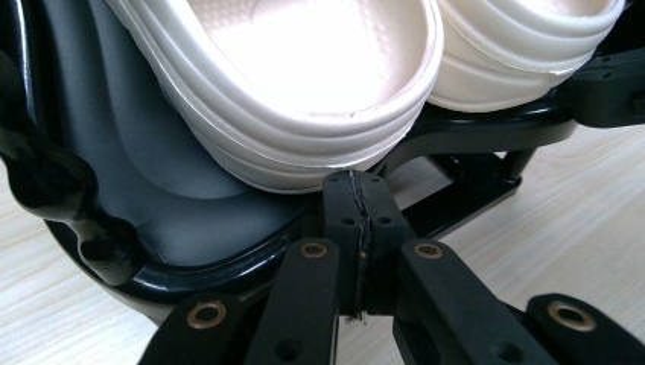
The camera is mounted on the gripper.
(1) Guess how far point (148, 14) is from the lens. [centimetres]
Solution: About 9.3 centimetres.
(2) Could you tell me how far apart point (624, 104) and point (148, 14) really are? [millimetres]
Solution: About 170 millimetres.
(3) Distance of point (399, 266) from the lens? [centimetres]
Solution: About 7.4 centimetres.
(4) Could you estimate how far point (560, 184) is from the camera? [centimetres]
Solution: About 27.5 centimetres.
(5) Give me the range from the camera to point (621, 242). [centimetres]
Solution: About 23.8 centimetres.
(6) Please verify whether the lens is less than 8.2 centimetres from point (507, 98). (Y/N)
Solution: N.
